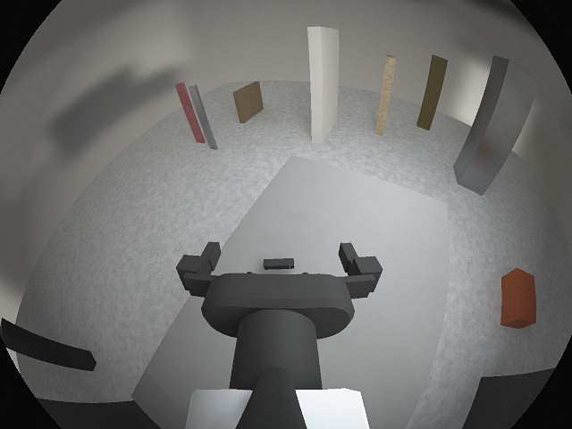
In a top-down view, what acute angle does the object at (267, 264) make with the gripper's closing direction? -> 1 degree
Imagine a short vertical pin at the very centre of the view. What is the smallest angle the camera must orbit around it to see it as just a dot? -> 38 degrees
